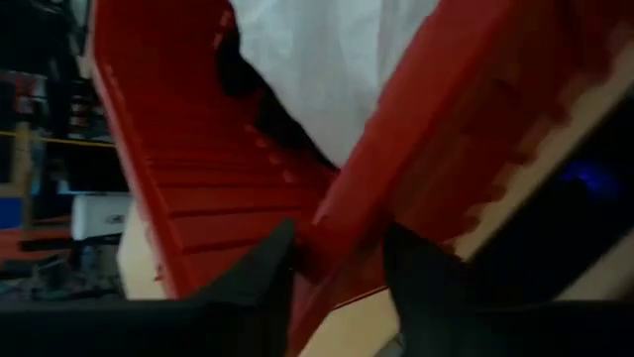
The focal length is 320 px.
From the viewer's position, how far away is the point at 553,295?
23.7 cm

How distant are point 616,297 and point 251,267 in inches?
10.30

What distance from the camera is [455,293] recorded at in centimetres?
6.3

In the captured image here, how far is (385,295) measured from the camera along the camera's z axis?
0.32 m

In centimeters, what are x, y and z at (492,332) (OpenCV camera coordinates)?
(2.8, 2.5, 5.2)

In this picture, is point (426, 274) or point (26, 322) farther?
point (426, 274)

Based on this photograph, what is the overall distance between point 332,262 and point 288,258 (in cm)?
1.7

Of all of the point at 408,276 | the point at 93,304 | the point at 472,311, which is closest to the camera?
the point at 93,304

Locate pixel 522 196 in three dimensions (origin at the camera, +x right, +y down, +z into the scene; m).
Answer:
(0.158, 0.012, 0.247)

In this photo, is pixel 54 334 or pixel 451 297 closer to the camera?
pixel 54 334

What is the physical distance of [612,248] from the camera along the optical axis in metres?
0.21

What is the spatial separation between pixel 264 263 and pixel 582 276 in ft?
0.84

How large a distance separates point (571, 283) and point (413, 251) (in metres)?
0.22

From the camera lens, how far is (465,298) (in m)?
0.06

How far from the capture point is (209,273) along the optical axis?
14.8cm

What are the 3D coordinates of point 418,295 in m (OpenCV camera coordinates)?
(0.024, 0.027, 0.077)

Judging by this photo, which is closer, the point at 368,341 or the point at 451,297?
the point at 451,297

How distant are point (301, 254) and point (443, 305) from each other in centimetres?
4.7

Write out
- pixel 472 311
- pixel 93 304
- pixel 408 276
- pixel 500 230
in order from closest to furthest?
pixel 93 304
pixel 472 311
pixel 408 276
pixel 500 230

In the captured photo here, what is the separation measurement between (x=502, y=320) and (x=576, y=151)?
9.33 inches

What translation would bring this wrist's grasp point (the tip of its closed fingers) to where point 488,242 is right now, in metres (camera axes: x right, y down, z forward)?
(0.131, 0.032, 0.156)

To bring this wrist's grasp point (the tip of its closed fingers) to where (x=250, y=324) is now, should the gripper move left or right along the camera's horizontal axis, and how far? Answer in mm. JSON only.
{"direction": "left", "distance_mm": 21}

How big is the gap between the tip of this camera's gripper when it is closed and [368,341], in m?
0.27

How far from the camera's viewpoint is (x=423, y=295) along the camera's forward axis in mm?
75

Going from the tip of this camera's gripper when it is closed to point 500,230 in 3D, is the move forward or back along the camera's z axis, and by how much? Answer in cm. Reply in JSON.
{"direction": "forward", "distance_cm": 14.9}

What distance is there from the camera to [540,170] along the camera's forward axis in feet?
0.78

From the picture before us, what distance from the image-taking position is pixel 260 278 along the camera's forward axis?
66mm
